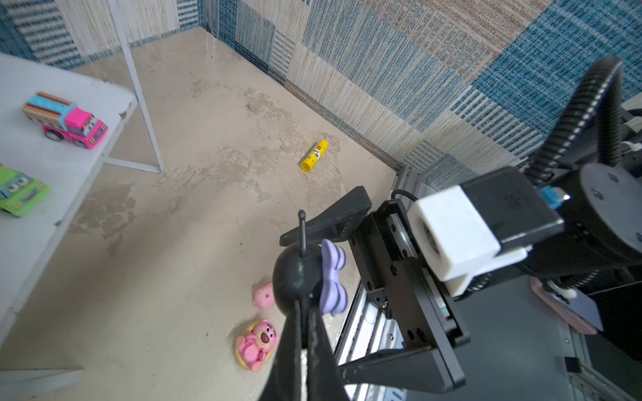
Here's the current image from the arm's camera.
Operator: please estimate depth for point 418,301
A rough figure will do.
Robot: 14 cm
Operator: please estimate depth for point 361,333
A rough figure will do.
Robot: 40 cm
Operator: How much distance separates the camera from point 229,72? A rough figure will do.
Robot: 61 cm
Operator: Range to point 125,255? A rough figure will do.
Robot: 34 cm
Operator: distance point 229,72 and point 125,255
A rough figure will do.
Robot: 48 cm
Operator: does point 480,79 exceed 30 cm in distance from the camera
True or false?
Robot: true
